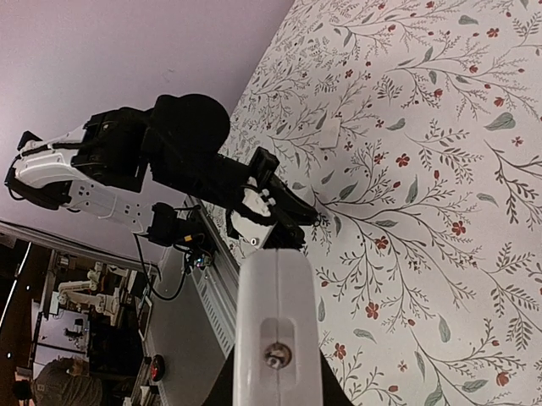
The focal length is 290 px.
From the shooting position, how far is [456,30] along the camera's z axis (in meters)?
0.270

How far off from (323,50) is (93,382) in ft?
10.882

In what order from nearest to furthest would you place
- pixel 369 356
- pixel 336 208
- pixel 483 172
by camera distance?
pixel 483 172
pixel 369 356
pixel 336 208

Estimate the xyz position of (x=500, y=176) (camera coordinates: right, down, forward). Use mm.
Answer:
(208, -23, 206)

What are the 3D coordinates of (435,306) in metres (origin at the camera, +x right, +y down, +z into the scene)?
(0.151, 0.097, 0.226)

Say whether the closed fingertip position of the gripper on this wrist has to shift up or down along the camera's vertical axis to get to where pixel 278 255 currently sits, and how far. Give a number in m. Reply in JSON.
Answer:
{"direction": "up", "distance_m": 0.041}

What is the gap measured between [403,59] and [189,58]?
1.896 ft

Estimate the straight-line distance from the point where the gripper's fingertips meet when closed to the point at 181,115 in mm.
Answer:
200

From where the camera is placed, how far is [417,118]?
0.300 meters

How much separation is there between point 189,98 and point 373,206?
229mm

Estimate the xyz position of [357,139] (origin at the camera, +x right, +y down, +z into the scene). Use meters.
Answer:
(0.114, -0.082, 0.370)

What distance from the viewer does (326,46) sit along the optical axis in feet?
1.618

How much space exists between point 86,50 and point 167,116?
0.606 metres

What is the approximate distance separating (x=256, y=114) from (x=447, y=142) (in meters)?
0.460

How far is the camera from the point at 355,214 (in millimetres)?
339

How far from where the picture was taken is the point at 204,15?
66.5 cm

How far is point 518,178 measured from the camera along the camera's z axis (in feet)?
0.629

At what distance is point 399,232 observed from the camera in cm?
28.4

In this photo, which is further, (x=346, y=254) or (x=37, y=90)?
(x=37, y=90)

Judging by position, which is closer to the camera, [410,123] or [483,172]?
[483,172]

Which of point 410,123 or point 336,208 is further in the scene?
point 336,208

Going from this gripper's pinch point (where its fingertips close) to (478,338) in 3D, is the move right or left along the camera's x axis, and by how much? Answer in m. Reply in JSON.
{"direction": "right", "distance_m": 0.174}

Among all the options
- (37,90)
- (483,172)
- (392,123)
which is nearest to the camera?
(483,172)

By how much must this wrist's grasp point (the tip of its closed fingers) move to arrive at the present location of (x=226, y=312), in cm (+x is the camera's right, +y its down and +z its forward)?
(-8.5, 15.0, 40.5)

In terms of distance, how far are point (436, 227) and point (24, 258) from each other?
5080 millimetres

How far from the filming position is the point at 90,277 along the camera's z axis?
1180 millimetres

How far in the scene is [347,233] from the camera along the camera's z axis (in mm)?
341
